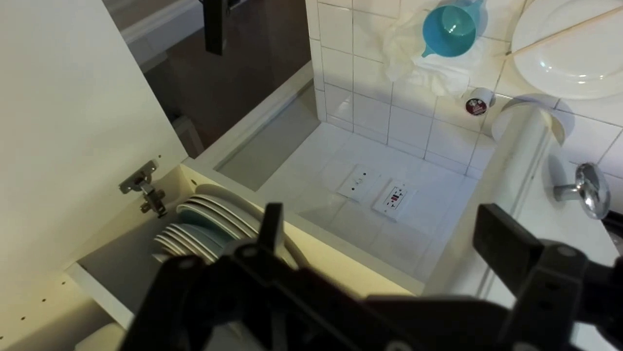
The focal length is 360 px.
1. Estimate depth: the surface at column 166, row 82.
Approx. 2.827m
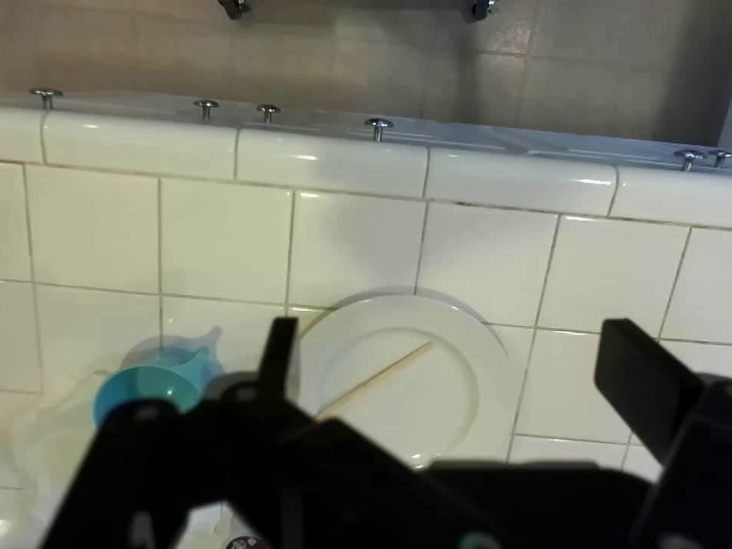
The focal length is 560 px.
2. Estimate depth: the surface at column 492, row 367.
Approx. 0.498m
